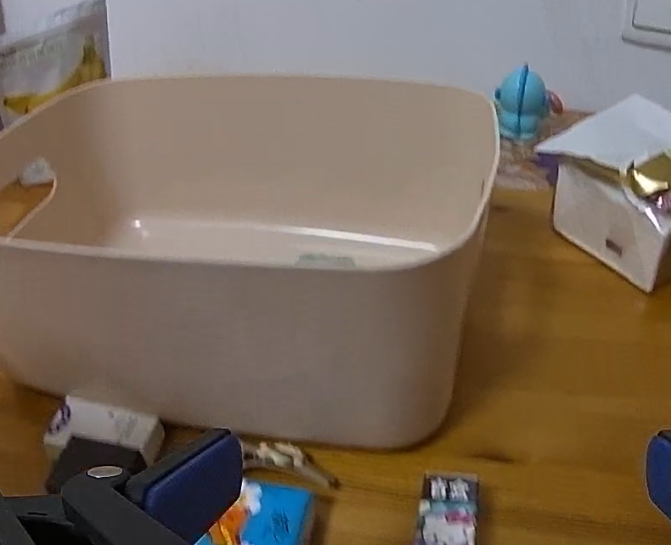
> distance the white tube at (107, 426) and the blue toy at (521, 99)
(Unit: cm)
44.0 centimetres
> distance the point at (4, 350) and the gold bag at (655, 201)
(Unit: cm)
39.5 centimetres
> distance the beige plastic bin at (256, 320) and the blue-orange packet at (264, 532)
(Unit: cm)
8.5 centimetres
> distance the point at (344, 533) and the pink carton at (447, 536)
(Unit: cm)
5.2 centimetres
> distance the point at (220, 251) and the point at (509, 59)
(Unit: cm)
38.3 centimetres
